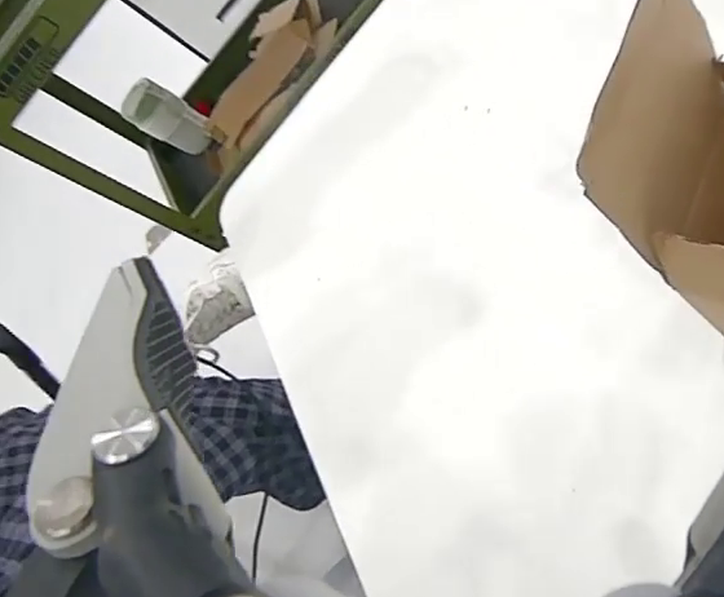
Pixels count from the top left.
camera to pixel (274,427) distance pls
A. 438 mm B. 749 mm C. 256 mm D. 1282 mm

B

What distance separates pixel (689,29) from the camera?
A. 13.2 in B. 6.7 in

B

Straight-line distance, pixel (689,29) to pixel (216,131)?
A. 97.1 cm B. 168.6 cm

A

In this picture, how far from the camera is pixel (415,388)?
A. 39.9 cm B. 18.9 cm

A

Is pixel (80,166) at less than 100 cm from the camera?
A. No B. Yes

B

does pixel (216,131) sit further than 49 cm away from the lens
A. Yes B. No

A

